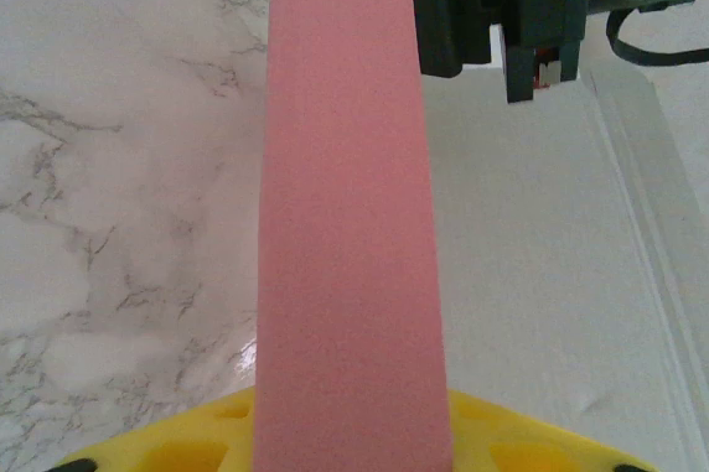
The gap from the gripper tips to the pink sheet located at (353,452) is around 3.4 cm.
